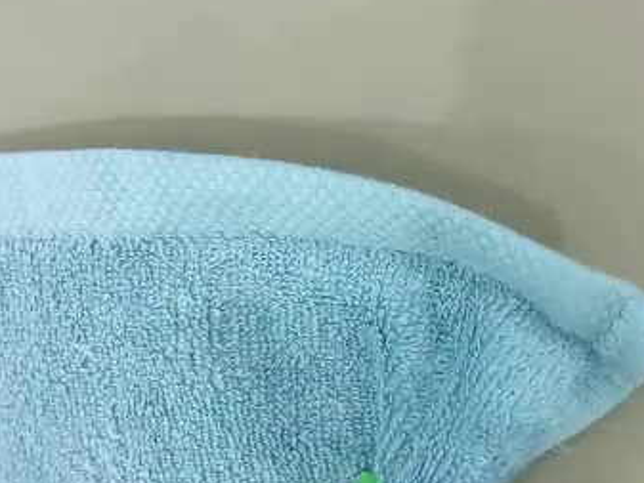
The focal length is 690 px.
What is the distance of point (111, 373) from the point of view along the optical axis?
14.0 centimetres

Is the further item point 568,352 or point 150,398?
point 150,398

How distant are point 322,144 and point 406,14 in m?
0.030

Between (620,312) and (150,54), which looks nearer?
(620,312)

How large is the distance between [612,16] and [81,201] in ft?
0.359

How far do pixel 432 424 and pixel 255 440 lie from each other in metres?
0.036

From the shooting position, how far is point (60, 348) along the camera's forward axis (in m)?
0.142

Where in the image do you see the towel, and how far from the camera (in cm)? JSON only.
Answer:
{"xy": [100, 398], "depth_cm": 14.2}

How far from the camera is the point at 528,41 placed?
4.84 inches

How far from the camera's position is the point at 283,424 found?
0.133 meters

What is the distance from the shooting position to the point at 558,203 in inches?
5.06

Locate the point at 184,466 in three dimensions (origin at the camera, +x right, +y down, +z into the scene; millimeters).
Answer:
(-30, 47, 140)

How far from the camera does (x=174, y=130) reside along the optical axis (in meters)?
0.142

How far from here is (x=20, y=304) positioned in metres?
0.142

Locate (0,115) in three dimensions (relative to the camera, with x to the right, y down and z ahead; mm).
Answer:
(-77, -30, 151)

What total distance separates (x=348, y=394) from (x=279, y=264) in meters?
0.028

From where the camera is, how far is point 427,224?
0.115 m

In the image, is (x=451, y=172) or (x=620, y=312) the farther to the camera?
(x=451, y=172)
